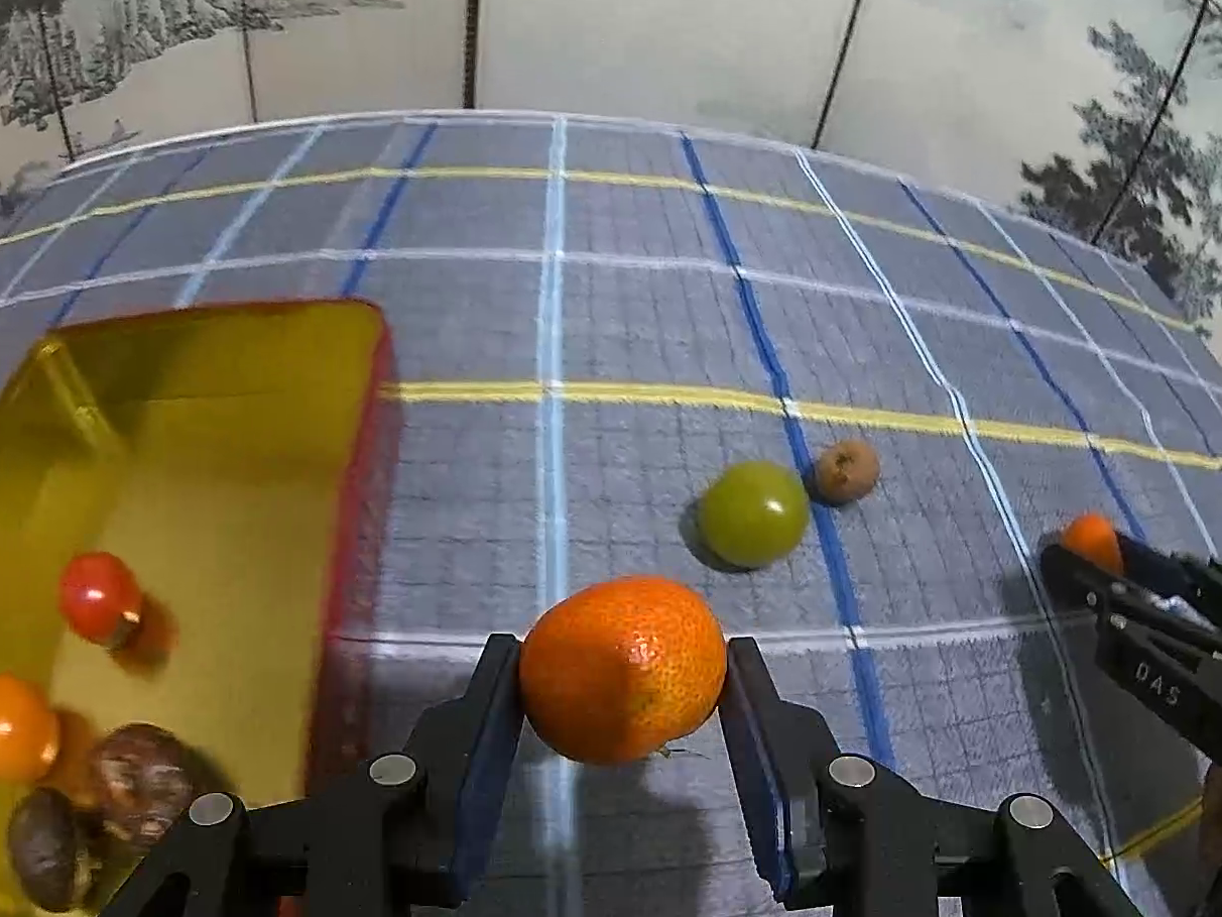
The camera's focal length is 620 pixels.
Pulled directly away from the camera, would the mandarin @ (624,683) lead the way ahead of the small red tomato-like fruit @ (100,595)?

no

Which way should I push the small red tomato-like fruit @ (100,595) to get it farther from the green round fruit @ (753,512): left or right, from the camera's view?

left

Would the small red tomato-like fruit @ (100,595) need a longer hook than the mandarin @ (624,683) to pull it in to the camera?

yes

